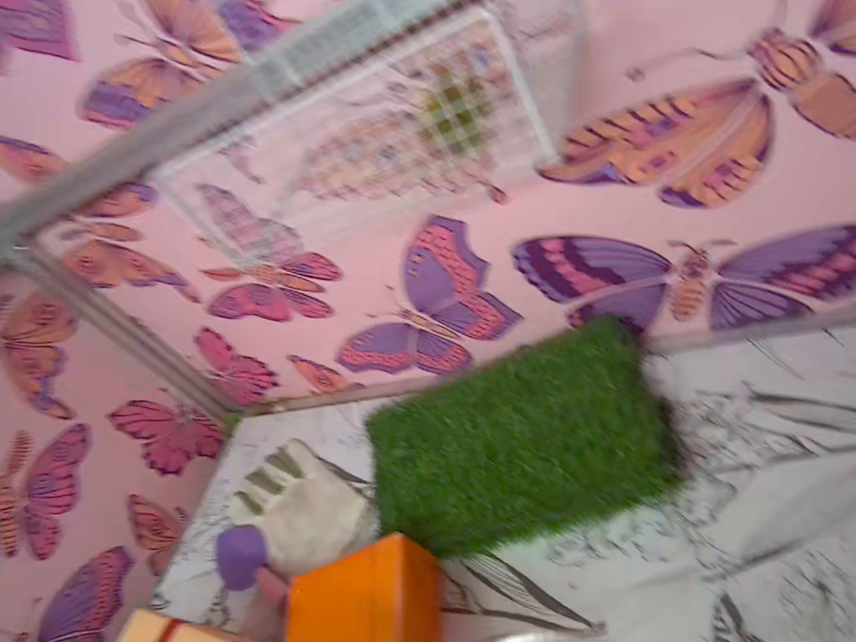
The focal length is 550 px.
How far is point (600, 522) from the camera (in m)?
0.531
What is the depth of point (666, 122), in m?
0.461
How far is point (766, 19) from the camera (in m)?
0.394
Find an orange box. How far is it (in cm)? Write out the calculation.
Pixel: (361, 605)
Edges: (285, 641), (439, 632)
Size in pixels = √((439 - 285)² + (641 - 632)²) = 154 px
Real size ≈ 14.7 cm
Distance = focal length × real size / size in pixels = 550 × 14.7 / 154 = 52.5 cm
